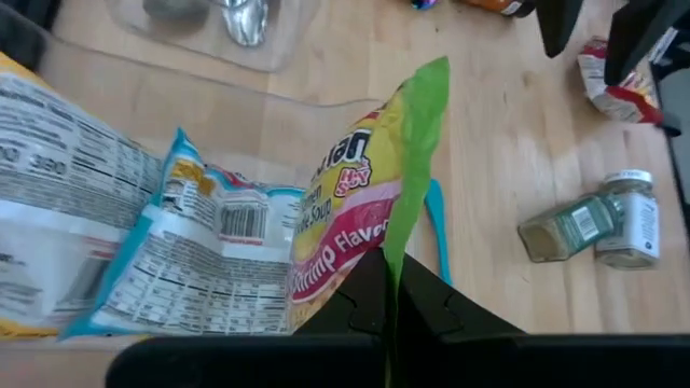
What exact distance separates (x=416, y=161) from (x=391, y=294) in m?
0.037

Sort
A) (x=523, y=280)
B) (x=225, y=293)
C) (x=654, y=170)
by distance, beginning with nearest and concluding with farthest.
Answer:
(x=225, y=293), (x=523, y=280), (x=654, y=170)

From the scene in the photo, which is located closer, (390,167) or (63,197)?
(390,167)

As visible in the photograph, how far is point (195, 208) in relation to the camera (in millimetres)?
179

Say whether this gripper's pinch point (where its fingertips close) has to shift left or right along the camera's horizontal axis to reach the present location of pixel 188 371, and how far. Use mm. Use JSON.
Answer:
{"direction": "left", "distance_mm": 27}

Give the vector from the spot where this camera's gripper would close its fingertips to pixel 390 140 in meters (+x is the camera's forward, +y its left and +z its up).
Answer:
(0.004, -0.004, 0.037)

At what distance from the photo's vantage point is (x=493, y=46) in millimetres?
418

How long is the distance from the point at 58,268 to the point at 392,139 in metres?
0.158

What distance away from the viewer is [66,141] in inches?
6.13

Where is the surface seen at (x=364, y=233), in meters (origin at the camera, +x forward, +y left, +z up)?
(0.108, -0.005, -0.011)

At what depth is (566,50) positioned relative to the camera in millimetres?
467

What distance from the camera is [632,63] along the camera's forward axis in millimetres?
197

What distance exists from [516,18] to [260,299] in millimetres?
464

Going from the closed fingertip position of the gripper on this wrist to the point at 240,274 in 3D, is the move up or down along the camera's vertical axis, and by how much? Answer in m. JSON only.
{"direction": "down", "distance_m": 0.024}

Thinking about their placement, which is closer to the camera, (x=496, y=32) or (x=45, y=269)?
(x=45, y=269)

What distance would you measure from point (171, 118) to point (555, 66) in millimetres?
459

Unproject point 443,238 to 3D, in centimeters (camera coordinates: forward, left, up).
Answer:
(32.0, -8.8, -3.8)

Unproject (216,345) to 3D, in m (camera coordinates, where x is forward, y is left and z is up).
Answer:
(0.035, 0.013, -0.015)

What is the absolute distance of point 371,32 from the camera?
0.358 meters

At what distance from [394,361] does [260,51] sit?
0.296 m

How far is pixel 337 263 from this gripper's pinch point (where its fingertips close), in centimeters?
1.4

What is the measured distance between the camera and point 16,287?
14.4cm

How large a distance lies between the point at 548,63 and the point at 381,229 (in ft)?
1.514

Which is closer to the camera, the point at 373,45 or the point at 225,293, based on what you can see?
the point at 225,293

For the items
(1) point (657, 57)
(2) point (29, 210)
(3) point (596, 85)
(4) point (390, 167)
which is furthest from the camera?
(1) point (657, 57)

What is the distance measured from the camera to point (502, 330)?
0.058 meters

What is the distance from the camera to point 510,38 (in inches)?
17.02
